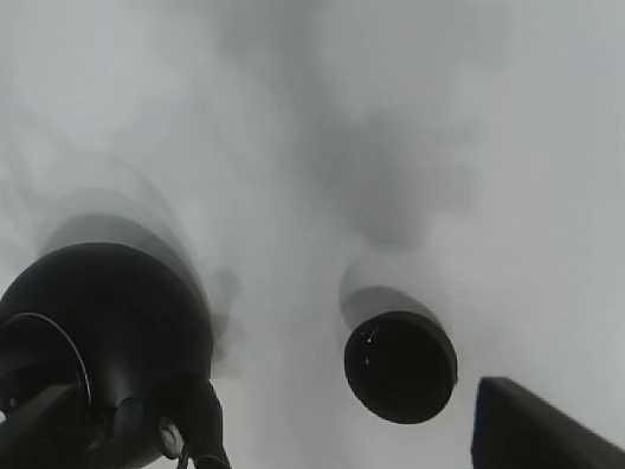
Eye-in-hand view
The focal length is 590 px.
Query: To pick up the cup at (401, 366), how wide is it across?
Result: 57 mm
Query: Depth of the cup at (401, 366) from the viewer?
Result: 312 mm
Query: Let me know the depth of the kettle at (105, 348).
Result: 292 mm
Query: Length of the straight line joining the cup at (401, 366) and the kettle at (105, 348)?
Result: 152 mm
